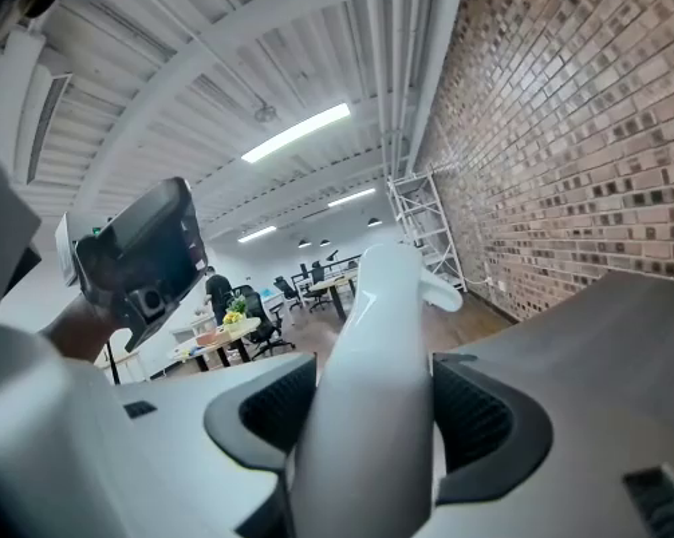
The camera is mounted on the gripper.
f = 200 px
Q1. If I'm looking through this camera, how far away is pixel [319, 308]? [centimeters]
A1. 496 cm

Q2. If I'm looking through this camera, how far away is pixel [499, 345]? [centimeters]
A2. 41 cm

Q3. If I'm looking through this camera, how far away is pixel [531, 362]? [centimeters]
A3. 30 cm

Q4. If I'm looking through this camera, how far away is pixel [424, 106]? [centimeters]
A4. 178 cm

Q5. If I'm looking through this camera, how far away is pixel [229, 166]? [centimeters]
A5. 300 cm

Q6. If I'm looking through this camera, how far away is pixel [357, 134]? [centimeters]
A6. 299 cm

